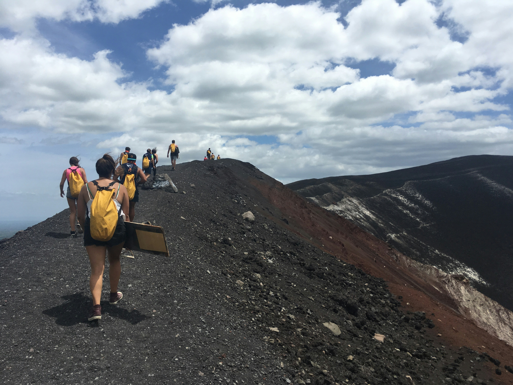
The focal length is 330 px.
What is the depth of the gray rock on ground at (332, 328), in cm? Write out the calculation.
Edge pixels: (324, 322), (339, 335)
Physical size ≈ 40.4 cm
Apparent size = √((339 − 324)² + (335 − 322)²) = 20 px
Distance = focal length × physical size ÷ apparent size = 330 × 40.4 ÷ 20 = 666.6 cm
